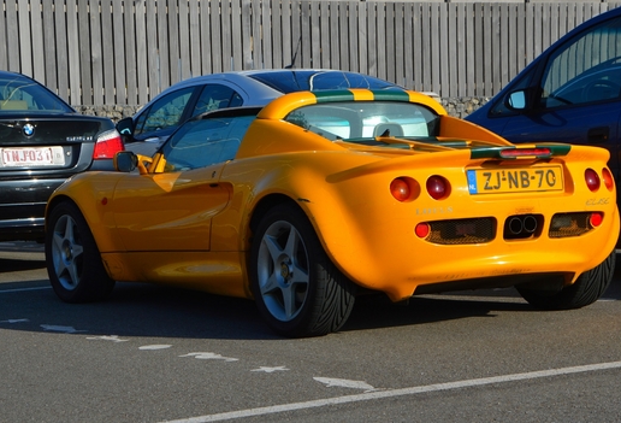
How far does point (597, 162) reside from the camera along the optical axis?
6343 millimetres

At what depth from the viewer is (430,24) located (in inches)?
740

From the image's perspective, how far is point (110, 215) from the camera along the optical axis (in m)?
7.50

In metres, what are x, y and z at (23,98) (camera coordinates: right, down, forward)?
(-2.40, -0.95, 10.23)

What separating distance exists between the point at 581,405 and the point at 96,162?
5.75m

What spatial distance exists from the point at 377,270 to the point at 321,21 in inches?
499

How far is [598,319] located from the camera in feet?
21.2

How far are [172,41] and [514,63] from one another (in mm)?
5688

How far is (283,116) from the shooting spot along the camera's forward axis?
21.7 ft

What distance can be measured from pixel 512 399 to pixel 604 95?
3.73 metres

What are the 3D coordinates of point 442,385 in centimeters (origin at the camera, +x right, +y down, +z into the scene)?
(53, 70, 495)

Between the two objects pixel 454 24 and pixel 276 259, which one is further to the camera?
pixel 454 24

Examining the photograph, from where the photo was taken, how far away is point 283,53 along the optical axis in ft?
58.5

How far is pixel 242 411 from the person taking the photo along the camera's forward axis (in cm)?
463

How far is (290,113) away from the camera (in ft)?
21.9

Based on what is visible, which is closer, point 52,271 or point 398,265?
point 398,265

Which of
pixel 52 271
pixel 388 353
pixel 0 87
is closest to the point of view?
pixel 388 353

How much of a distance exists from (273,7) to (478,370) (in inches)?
514

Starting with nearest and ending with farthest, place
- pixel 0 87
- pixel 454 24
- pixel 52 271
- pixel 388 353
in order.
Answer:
pixel 388 353 < pixel 52 271 < pixel 0 87 < pixel 454 24

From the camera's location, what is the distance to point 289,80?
33.2ft

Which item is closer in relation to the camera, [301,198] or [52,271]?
[301,198]

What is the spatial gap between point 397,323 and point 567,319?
2.95 ft

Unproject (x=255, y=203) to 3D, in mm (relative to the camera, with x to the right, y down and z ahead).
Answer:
(-279, -43, 6237)
